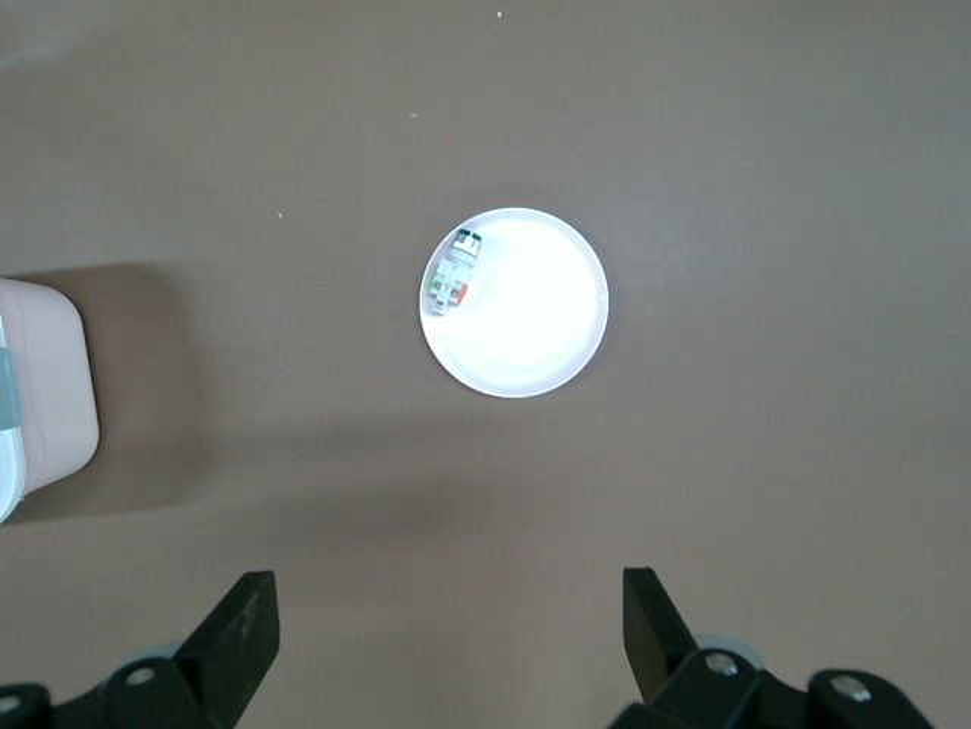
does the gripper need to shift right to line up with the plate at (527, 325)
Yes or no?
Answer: yes
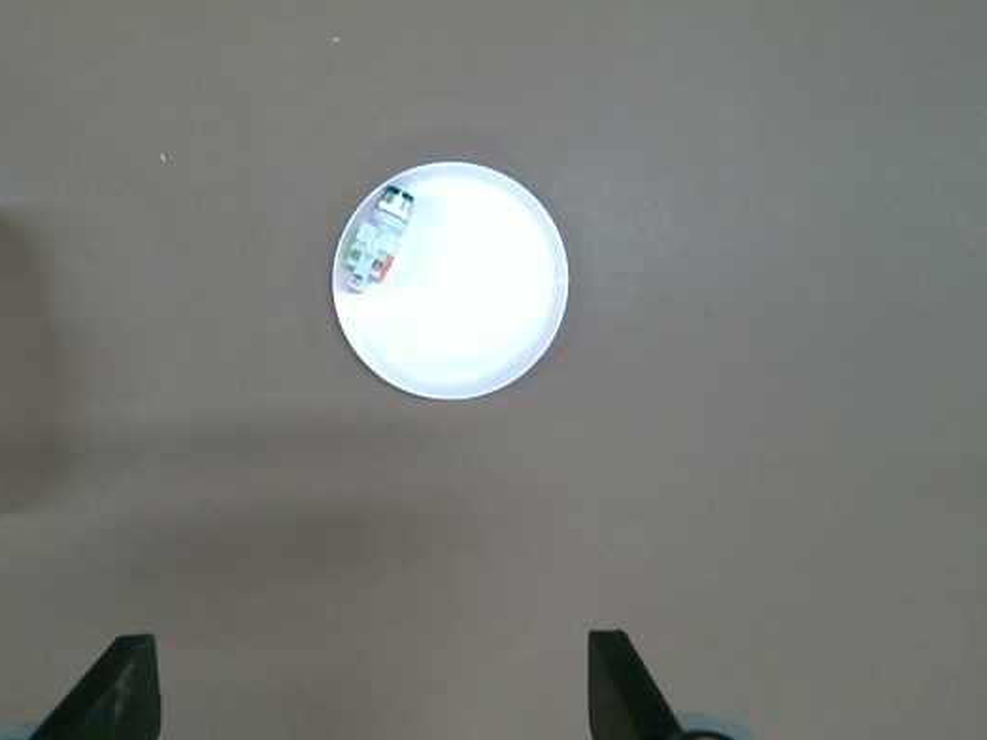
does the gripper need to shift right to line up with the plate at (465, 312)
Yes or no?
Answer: yes
